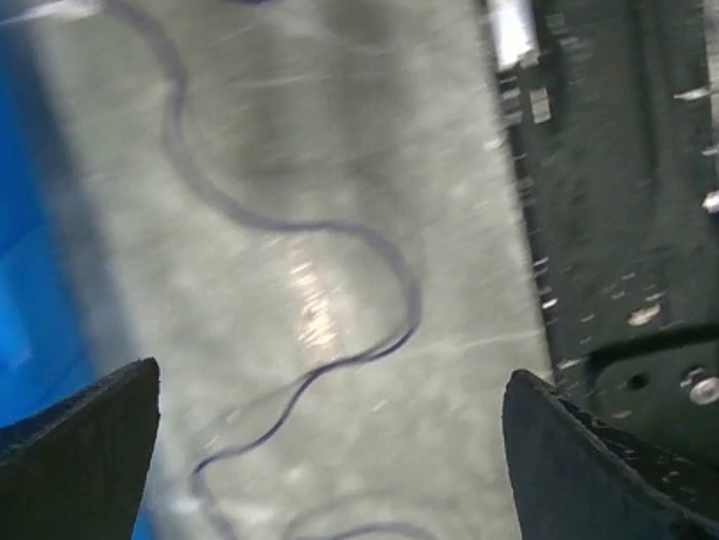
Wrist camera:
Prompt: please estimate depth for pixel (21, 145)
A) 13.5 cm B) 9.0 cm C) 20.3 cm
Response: C

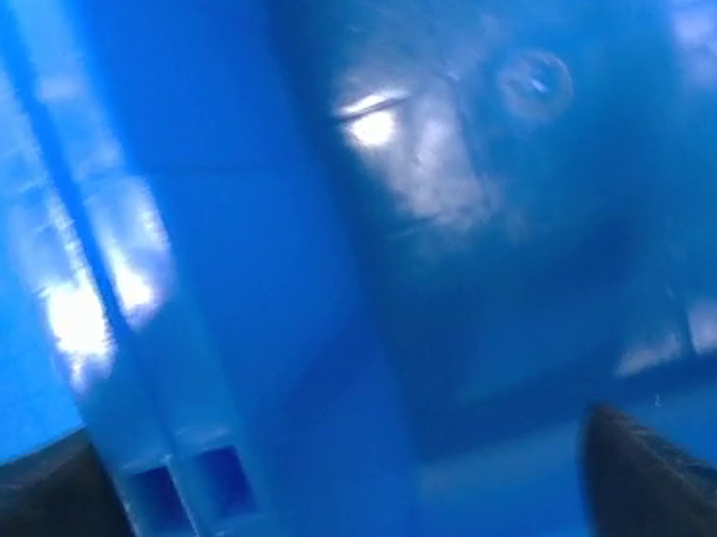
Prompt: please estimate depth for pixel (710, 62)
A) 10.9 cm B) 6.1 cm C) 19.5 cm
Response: C

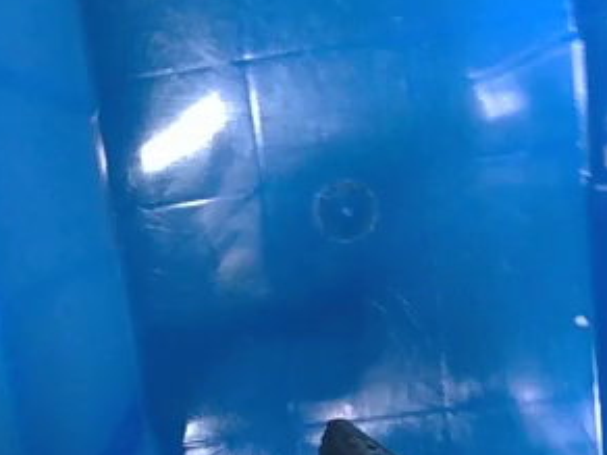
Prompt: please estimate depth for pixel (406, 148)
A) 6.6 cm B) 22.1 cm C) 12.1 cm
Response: B

